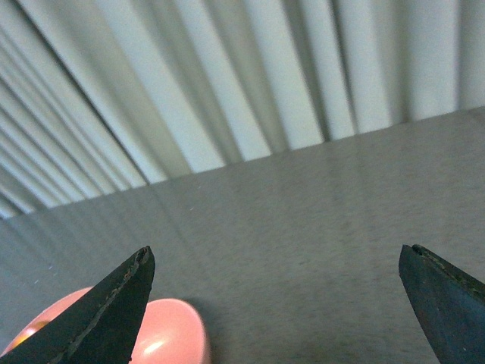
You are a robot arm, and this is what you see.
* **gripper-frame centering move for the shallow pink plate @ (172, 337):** left: 9.0 cm, then down: 25.8 cm
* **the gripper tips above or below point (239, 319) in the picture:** above
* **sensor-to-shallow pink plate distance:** 34.9 cm
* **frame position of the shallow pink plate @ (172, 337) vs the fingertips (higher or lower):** lower
